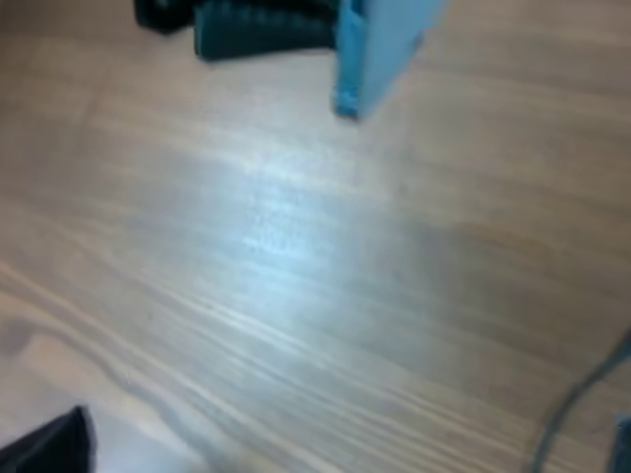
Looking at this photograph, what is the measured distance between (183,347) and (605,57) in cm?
47.1

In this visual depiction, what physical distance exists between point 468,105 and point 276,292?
0.25 meters

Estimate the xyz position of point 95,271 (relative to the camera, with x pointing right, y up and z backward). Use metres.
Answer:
(-0.234, -0.037, -0.630)

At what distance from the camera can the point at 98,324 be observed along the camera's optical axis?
1.988 ft

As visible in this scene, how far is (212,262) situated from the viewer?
578 millimetres

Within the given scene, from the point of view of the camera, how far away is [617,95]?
1.585 ft

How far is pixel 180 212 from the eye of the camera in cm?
61.5

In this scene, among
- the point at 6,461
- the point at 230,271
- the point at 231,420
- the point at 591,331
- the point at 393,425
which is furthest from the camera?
the point at 230,271

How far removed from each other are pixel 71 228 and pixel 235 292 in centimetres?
23.2

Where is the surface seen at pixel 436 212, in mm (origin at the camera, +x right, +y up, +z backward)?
(108, 21, -509)

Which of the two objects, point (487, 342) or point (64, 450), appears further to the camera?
point (487, 342)

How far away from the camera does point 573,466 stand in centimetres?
40.7

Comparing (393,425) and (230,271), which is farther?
(230,271)

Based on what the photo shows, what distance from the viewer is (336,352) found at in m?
0.50

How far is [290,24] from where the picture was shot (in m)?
0.22

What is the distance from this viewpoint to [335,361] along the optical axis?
0.50 m

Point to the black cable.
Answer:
(573, 399)

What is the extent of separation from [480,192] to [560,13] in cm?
19.6
